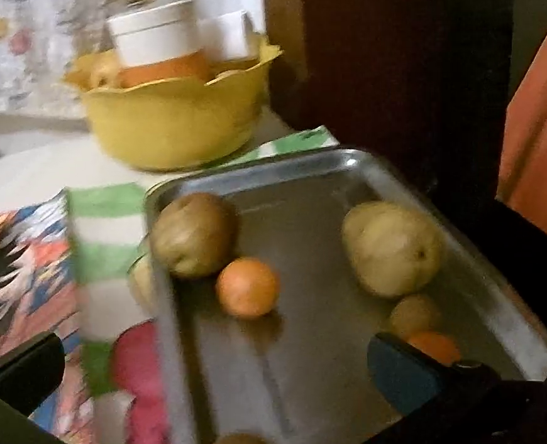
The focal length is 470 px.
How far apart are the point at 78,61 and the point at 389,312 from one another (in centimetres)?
40.2

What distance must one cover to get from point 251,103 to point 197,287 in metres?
0.192

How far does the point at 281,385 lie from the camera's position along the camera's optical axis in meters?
0.229

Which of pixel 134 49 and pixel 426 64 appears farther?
pixel 426 64

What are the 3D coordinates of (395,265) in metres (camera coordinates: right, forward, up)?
(0.068, 0.252, -0.024)

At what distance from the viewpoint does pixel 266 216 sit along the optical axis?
360mm

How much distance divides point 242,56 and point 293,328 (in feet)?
0.943

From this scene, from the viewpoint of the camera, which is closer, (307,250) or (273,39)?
(307,250)

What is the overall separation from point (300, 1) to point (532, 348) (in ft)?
1.192

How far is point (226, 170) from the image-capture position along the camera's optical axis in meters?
0.396

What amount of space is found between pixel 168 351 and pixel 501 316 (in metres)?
0.189

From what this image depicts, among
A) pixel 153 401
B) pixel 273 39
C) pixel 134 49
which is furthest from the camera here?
pixel 273 39

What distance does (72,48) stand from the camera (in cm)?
44.8

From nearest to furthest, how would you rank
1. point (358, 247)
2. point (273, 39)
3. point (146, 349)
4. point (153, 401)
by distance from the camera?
1. point (153, 401)
2. point (146, 349)
3. point (358, 247)
4. point (273, 39)

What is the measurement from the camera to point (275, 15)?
0.466 metres

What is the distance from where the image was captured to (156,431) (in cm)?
19.8

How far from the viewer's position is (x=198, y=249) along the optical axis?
0.277m

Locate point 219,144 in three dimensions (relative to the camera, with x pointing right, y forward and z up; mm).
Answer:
(-48, 410, 69)

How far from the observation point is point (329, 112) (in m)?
0.494

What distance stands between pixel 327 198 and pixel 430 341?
180mm

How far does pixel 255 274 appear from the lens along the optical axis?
0.850ft

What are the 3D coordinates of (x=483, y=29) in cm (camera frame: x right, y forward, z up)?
(24.8, 47.0, 21.9)

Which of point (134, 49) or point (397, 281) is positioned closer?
point (397, 281)
